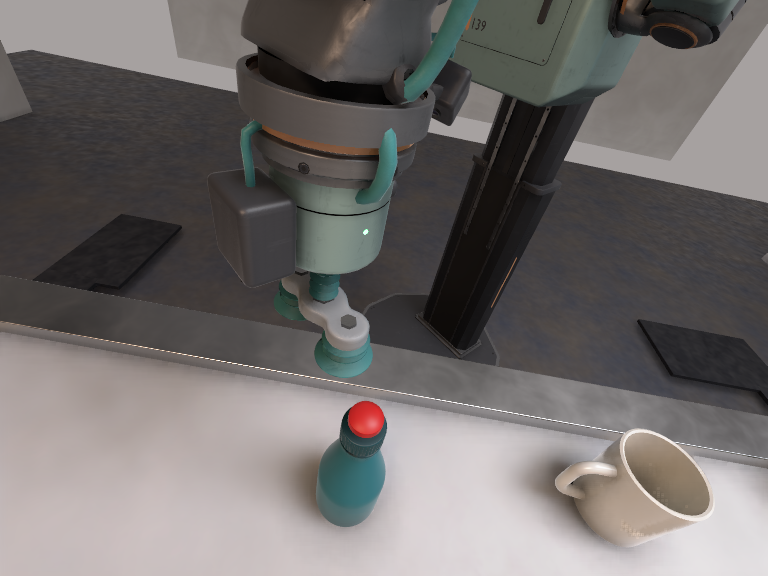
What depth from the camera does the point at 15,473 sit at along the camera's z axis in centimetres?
32.0

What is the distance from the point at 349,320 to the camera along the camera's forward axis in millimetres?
184

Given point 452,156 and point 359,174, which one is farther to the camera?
point 452,156

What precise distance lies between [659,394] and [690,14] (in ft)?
5.712

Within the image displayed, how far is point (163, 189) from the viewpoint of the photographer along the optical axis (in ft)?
7.458

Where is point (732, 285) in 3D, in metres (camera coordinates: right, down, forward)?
(2.527, -0.018, 2.579)

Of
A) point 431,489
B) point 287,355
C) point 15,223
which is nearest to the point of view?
point 431,489

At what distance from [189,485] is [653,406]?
562 mm

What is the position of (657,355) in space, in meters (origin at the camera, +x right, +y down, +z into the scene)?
(1.444, 0.356, 1.877)

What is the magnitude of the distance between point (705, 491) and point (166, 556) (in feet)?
1.545

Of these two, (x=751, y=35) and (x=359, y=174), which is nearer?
(x=359, y=174)

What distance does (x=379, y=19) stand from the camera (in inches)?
3.58

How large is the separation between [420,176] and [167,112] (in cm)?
237.0

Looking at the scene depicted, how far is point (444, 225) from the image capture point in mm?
2531

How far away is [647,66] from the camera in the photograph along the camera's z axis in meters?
4.262

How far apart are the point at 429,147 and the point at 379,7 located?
389.7cm

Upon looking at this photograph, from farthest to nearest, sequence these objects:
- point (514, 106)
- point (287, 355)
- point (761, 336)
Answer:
point (761, 336)
point (514, 106)
point (287, 355)

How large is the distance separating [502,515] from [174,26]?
6.048 metres

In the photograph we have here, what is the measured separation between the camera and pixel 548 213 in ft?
9.759

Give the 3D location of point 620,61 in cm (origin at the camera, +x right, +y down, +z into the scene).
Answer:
(41.9, -40.1, 62.9)

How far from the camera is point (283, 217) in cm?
12.8

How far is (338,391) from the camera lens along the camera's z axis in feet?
1.425

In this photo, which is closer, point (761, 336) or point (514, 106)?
point (514, 106)
